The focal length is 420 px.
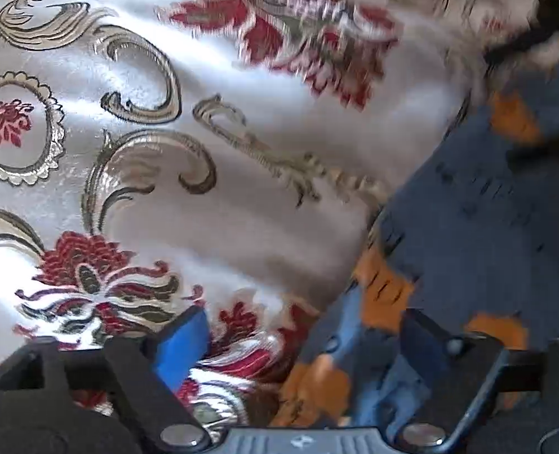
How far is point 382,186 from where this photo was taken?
23.4 centimetres

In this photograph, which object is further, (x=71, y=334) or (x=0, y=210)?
(x=0, y=210)

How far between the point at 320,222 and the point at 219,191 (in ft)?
0.173

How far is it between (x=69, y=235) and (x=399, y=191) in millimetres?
179

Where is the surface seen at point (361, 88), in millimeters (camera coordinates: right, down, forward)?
(52, -89, 249)

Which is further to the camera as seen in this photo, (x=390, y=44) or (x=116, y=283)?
(x=390, y=44)

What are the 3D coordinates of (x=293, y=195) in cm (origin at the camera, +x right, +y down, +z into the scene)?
(0.7, -1.5, 20.6)

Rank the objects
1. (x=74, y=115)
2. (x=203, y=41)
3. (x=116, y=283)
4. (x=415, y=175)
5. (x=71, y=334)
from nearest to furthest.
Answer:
(x=71, y=334), (x=116, y=283), (x=74, y=115), (x=203, y=41), (x=415, y=175)

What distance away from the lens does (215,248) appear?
0.186 metres

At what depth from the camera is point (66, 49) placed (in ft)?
0.627

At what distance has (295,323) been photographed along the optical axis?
0.558 ft

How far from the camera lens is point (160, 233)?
18.3cm

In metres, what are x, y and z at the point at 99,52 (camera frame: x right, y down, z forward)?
(-0.099, -0.094, 0.195)

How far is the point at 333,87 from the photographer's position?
0.243 m

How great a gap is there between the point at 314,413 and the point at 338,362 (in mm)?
21

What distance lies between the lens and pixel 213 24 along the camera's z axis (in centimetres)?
22.1

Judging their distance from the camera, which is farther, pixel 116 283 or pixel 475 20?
pixel 475 20

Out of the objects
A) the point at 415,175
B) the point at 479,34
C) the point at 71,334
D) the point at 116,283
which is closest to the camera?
the point at 71,334

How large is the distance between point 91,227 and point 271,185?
0.089 metres

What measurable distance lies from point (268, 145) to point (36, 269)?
12.8cm

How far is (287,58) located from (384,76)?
6.7 centimetres

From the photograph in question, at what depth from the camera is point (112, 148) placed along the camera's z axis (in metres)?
0.185

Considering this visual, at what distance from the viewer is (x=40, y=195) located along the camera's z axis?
17.4 cm
